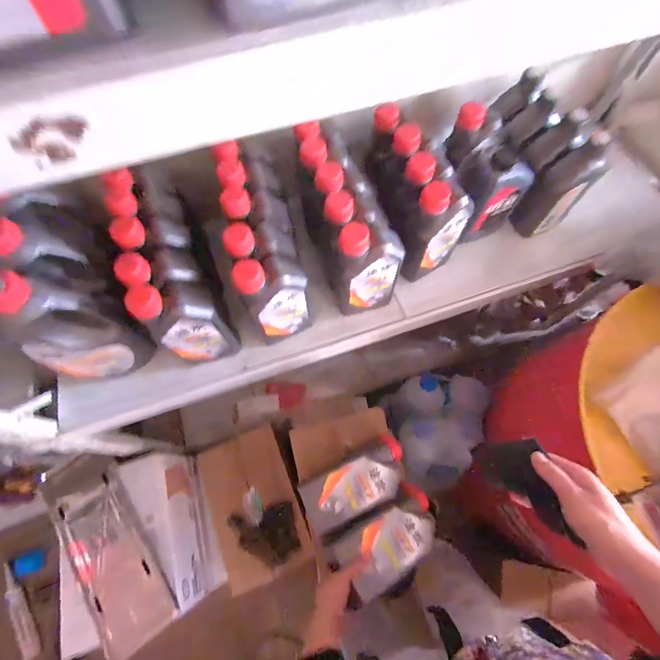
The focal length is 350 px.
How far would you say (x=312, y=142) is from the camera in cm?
63.1

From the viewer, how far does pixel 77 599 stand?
32.16 inches

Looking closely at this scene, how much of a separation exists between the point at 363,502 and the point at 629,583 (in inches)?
16.87

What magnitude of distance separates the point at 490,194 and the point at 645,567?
0.60 metres

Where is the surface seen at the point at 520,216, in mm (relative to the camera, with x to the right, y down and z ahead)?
(438, -261, 808)

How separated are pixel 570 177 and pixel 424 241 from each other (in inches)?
13.79

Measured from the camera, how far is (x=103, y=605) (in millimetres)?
792

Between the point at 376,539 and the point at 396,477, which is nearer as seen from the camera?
the point at 376,539

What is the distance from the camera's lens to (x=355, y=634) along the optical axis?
539mm

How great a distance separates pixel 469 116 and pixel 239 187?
0.44 metres

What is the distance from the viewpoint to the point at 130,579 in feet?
2.77

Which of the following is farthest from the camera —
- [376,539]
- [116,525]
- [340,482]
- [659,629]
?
[116,525]

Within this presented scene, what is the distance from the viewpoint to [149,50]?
8.37 inches

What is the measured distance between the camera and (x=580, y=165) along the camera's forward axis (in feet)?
2.27

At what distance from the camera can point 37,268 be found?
516mm

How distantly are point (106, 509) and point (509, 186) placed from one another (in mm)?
1158

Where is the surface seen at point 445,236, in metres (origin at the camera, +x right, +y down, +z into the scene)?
(0.209, -0.169, 0.634)

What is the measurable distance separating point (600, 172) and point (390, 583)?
83.2cm

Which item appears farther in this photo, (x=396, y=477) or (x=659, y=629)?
(x=396, y=477)

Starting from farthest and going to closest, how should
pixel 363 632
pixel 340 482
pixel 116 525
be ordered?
pixel 116 525
pixel 340 482
pixel 363 632

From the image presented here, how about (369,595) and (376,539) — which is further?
(376,539)

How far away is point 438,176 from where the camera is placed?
623mm

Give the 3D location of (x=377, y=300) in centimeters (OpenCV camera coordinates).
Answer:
(9.5, -5.9, 70.6)
